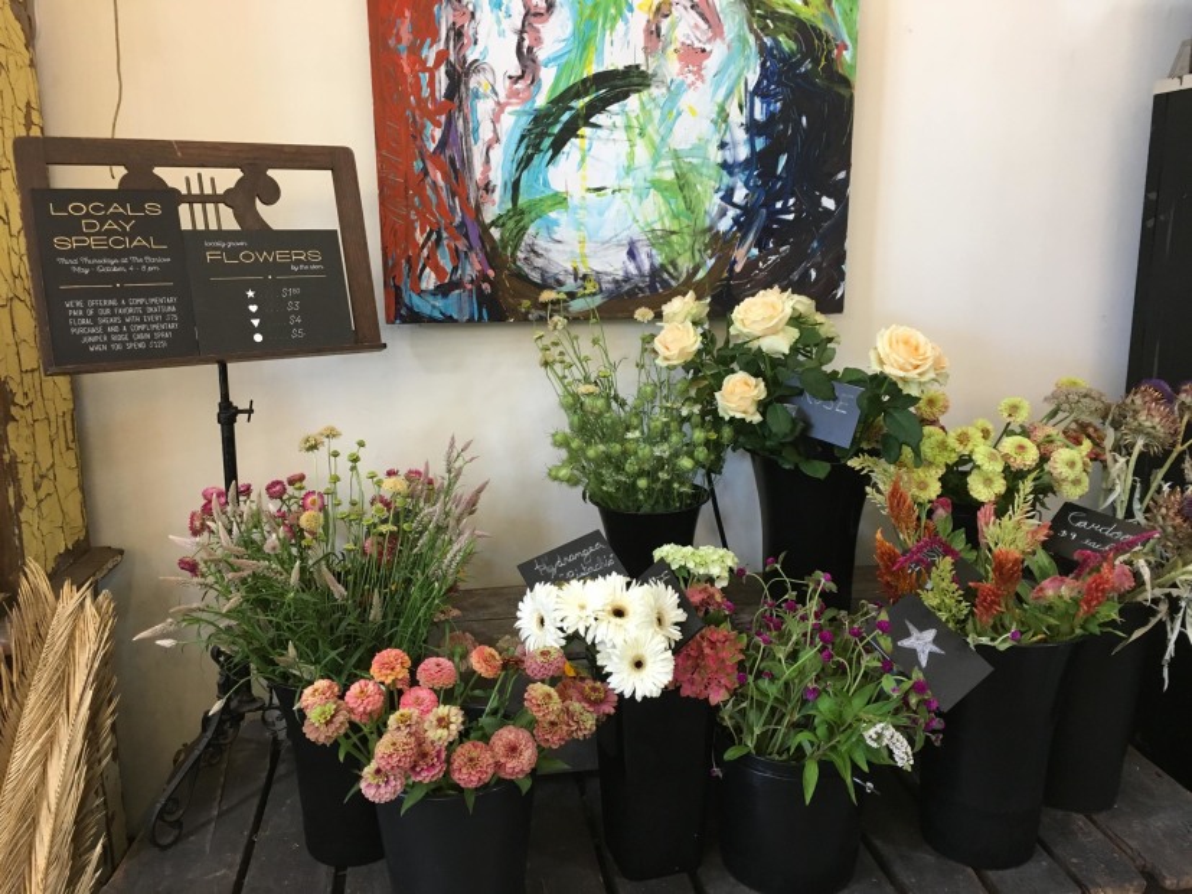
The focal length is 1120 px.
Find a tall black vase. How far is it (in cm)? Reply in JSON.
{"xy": [995, 762], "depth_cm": 147.1}
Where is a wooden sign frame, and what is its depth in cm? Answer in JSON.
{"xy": [229, 198], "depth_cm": 162.1}
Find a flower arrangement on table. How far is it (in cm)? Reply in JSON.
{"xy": [326, 563], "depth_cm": 150.3}
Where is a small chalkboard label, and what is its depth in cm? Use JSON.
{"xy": [114, 276], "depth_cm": 152.2}
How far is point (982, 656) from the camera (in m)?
1.438
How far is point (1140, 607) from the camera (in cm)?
153.4
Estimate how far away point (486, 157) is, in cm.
182.3
